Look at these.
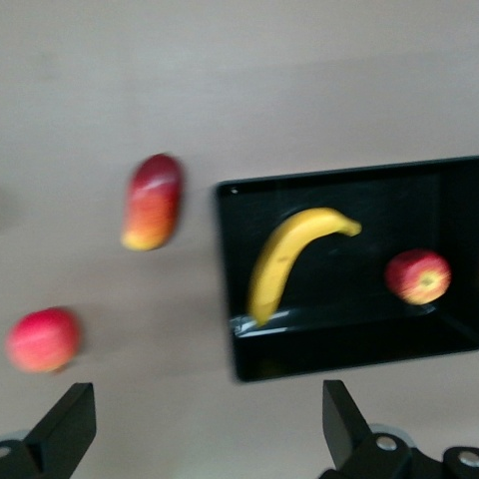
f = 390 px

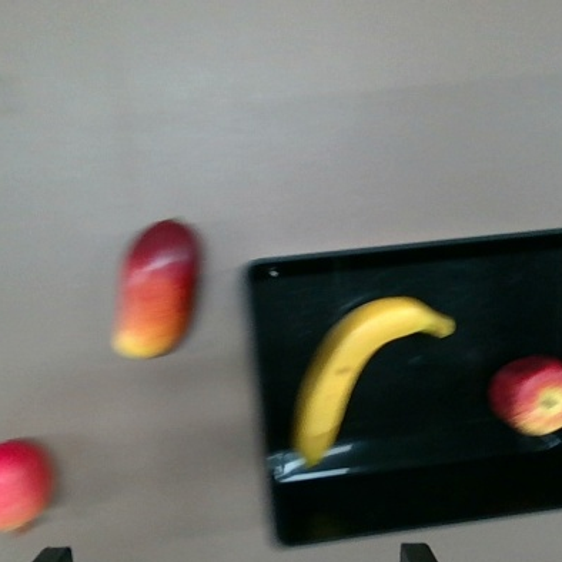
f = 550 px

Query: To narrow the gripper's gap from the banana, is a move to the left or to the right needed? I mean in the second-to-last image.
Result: right
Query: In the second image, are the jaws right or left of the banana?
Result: left
